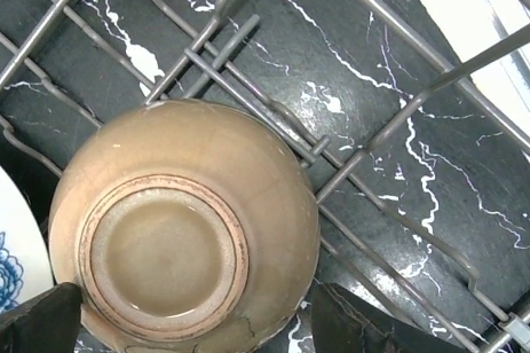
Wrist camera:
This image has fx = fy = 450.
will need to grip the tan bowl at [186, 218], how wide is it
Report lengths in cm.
About 8.6 cm across.
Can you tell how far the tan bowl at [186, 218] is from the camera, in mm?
That's 139 mm.
